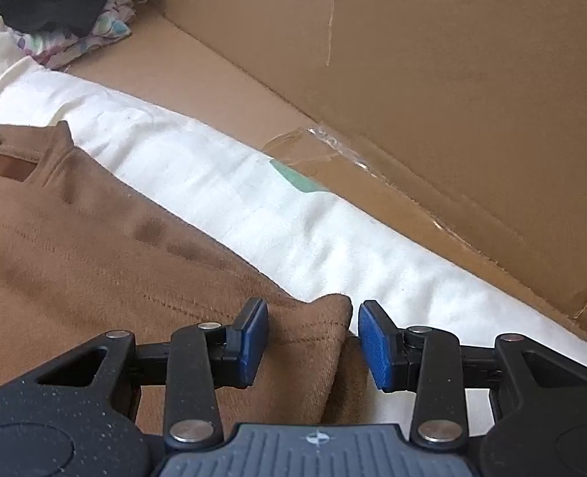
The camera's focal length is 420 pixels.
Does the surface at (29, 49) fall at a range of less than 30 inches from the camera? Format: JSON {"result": true}
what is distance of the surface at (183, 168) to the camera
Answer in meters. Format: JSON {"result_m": 0.232}
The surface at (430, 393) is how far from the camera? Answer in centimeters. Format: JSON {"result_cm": 6.9}
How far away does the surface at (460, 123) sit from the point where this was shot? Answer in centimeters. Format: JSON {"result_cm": 18.7}
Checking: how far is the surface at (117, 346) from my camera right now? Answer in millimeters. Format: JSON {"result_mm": 85}
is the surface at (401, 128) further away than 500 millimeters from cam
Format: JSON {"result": false}
